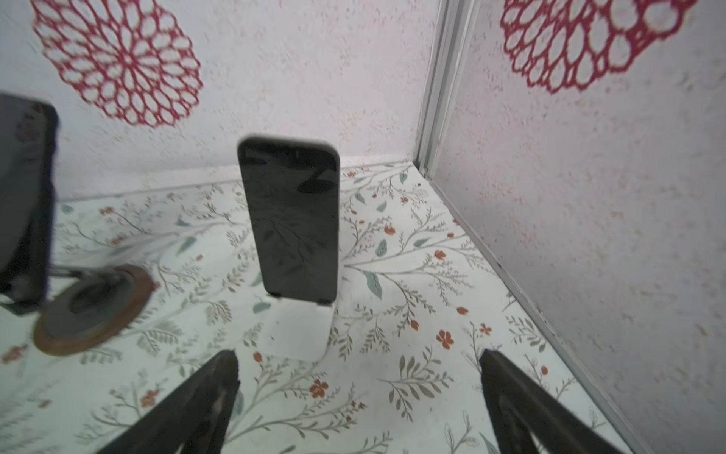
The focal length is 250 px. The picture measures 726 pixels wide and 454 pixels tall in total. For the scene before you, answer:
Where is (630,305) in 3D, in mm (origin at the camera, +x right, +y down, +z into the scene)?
(251, 68, 241)

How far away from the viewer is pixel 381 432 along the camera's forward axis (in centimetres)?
20.5

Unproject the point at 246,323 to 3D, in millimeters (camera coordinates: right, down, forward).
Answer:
(-119, 91, 260)

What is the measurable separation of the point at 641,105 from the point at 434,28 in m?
0.306

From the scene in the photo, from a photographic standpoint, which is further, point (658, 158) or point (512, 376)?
point (658, 158)

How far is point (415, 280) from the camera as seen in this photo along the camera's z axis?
305 millimetres

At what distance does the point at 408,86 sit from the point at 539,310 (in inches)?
15.25

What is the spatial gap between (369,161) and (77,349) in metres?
0.459

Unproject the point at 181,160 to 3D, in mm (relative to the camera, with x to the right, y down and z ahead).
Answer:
(-311, -107, 427)

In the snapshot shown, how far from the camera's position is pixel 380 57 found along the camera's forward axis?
41.1 centimetres

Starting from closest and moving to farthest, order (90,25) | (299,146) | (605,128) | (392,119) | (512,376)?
(512,376), (299,146), (605,128), (90,25), (392,119)

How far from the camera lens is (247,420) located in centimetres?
20.6

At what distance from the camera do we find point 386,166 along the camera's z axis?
47.9 centimetres

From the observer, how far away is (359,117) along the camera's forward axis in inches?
18.26

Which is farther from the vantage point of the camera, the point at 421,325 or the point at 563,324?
the point at 563,324

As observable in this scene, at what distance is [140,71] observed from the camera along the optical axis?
341 mm

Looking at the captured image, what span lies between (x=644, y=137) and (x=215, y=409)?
34.0 cm

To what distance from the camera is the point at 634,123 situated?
0.718 ft

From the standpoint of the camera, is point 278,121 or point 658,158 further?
point 278,121

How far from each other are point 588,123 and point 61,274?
0.525m

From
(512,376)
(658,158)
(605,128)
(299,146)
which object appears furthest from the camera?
(605,128)

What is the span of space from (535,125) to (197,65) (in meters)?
0.459

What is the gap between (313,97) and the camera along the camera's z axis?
42.2 cm
